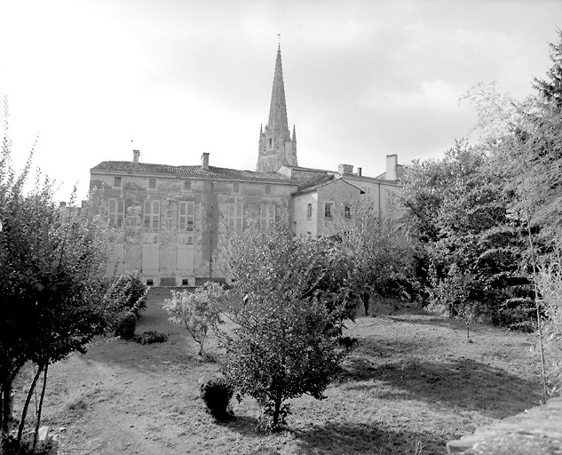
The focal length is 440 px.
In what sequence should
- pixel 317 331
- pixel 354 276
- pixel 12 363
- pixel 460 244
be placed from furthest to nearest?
1. pixel 460 244
2. pixel 354 276
3. pixel 317 331
4. pixel 12 363

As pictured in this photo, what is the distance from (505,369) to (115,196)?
24968 millimetres

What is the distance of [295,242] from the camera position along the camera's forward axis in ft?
29.0

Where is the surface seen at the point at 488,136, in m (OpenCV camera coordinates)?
(4.94, -2.16, 10.57)

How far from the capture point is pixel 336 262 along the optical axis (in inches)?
494

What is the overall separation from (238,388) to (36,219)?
15.0 ft

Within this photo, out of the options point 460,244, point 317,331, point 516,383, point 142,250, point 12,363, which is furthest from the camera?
point 142,250

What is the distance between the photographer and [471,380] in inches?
406

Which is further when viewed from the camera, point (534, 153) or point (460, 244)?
point (460, 244)

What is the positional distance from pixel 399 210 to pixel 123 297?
20.0 metres

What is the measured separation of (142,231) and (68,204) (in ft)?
76.2

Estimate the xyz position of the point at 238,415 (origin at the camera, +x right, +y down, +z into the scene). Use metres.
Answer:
(-0.87, 3.85, 9.12)

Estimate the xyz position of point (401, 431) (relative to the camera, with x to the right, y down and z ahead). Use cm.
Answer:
(208, 351, 767)

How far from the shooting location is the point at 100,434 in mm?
8703

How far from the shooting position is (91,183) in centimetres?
2869

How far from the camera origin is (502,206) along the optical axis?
17.5 metres

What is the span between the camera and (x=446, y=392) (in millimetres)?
9672

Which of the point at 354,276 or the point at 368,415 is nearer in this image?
the point at 368,415

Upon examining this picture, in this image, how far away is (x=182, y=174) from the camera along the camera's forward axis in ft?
99.2

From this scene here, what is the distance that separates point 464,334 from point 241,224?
1844 centimetres

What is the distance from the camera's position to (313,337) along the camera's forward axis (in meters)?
7.82

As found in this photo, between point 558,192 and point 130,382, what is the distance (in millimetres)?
11304

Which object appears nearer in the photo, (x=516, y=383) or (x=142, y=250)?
(x=516, y=383)
